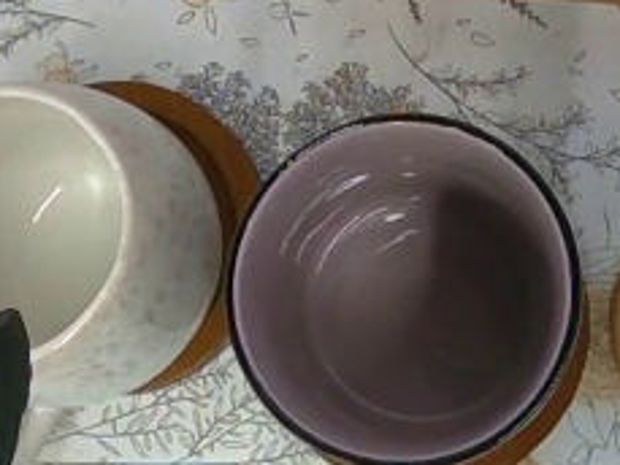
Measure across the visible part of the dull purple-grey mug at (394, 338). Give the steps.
Actual span: about 8.5 cm
Edges: (246, 217), (510, 433)
Span in pixels = sqrt((510 - 246)^2 + (433 - 217)^2) = 341 px
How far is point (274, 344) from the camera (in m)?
0.297
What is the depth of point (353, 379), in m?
0.341
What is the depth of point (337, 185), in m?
0.302
